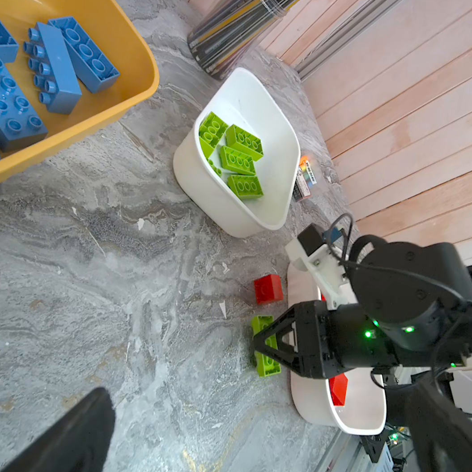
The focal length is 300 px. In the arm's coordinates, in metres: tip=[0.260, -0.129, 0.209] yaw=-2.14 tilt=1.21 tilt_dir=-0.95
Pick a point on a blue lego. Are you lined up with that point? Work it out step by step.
Blue lego: pixel (96, 72)
Going straight down, the gripper lands at: (55, 427)
Offset right in the picture ≈ -0.067 m (measured in the arm's xy plane; from this camera angle, the point appears right of the landing spot)
Offset up in the picture ≈ 0.288 m
Picture right, in the arm's axes = (cos(yaw), sin(yaw)) = (cos(-2.14), sin(-2.14)) = (-0.539, -0.842)
Picture up, in the arm's axes = (-sin(yaw), cos(yaw)) = (0.842, -0.539)
Move = offset right × picture right + offset up × picture up = -0.067 × (-0.539, -0.842) + 0.288 × (0.842, -0.539) = (0.279, -0.099) m
Goal = tip + move = (0.260, -0.129) + (0.279, -0.099) = (0.539, -0.228) m
Distance to move = √(0.279² + (-0.099)²) = 0.296 m
Lined up (within 0.02 m)? 0.296 ≥ 0.02, so no
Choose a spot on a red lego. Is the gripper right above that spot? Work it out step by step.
Red lego: pixel (266, 286)
Going straight down, the gripper lands at: (55, 427)
Offset right in the picture ≈ 0.198 m
Offset up in the picture ≈ 0.153 m
Picture right, in the arm's axes = (cos(yaw), sin(yaw)) = (cos(-2.14), sin(-2.14)) = (-0.539, -0.842)
Picture up, in the arm's axes = (-sin(yaw), cos(yaw)) = (0.842, -0.539)
Move = offset right × picture right + offset up × picture up = 0.198 × (-0.539, -0.842) + 0.153 × (0.842, -0.539) = (0.022, -0.249) m
Goal = tip + move = (0.260, -0.129) + (0.022, -0.249) = (0.282, -0.378) m
Distance to move = √(0.022² + (-0.249)²) = 0.250 m
Lined up (within 0.02 m)? 0.250 ≥ 0.02, so no
